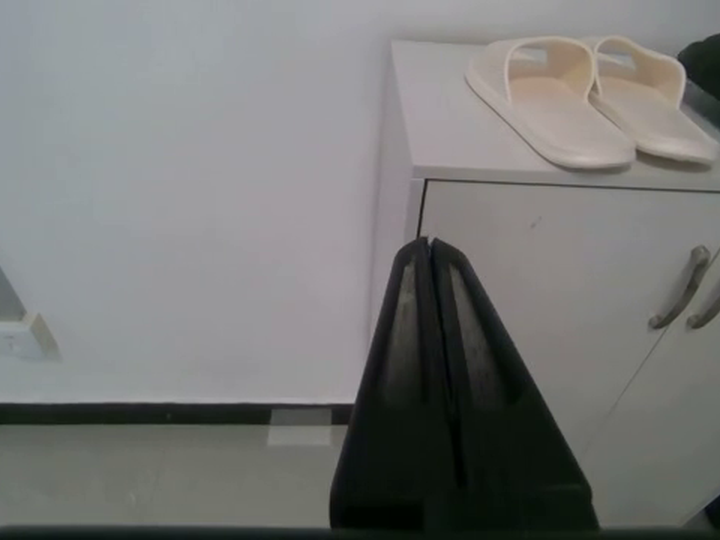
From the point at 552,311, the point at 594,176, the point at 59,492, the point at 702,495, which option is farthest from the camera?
the point at 59,492

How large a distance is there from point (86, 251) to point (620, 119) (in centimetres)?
70.4

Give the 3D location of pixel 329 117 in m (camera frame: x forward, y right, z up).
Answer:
(0.609, -0.037, 0.188)

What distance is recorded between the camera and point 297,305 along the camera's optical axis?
80.2cm

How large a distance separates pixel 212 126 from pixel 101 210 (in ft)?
0.680

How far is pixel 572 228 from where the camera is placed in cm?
36.7

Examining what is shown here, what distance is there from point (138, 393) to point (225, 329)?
0.256 metres

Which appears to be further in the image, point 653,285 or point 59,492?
point 59,492

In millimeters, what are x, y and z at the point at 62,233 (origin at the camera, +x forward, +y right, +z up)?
(709, -417, 51)

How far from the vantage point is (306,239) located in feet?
2.361

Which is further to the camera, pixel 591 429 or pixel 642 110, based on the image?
pixel 591 429

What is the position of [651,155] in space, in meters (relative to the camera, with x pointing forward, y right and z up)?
(0.350, 0.217, 0.085)

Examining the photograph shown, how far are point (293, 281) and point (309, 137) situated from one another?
0.782ft

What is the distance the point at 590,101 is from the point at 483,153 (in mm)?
125

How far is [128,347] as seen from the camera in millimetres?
861

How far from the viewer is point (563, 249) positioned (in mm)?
380

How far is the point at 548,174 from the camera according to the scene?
0.334m

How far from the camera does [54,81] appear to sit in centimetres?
58.3

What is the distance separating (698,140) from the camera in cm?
33.6

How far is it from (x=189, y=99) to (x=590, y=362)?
53.9cm

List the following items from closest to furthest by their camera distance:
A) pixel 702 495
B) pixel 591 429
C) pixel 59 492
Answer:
pixel 591 429 < pixel 702 495 < pixel 59 492

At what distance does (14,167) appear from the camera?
2.123 feet

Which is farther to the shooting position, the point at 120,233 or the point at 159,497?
the point at 159,497
